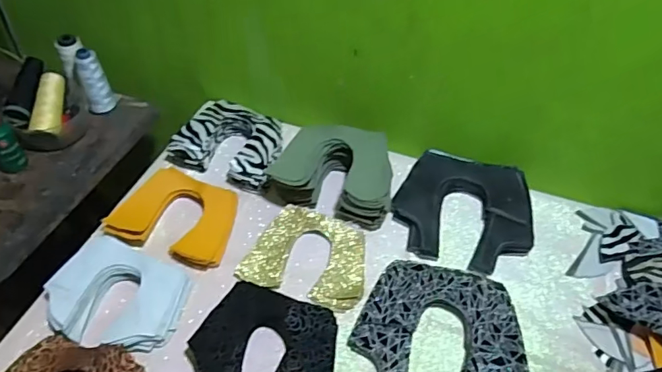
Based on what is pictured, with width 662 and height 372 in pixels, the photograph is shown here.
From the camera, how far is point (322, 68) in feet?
2.52

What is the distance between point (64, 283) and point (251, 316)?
0.764 feet

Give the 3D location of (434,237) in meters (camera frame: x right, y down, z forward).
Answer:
(0.147, 0.073, 0.700)

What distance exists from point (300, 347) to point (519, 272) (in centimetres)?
32.4

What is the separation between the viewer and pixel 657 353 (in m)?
0.59

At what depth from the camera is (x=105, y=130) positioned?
2.819ft

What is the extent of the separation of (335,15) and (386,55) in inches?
3.62

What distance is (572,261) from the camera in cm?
69.1

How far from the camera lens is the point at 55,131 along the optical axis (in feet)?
2.59

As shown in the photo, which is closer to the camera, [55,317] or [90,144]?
[55,317]

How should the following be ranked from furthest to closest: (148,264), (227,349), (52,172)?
(52,172)
(148,264)
(227,349)

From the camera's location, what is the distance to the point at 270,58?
79.9 centimetres

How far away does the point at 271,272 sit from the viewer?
66.2cm

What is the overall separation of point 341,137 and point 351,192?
0.10 m

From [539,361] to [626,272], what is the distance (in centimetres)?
18.8

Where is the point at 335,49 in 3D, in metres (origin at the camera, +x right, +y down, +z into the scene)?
(0.006, -0.203, 0.731)

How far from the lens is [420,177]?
2.457 feet

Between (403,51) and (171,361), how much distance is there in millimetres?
511

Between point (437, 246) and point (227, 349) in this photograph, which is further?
point (437, 246)

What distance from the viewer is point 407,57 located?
2.333ft

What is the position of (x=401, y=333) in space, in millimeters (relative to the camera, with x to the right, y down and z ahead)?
(85, 176, 589)

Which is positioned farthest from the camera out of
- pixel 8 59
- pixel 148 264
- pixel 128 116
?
pixel 8 59

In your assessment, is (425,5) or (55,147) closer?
(425,5)
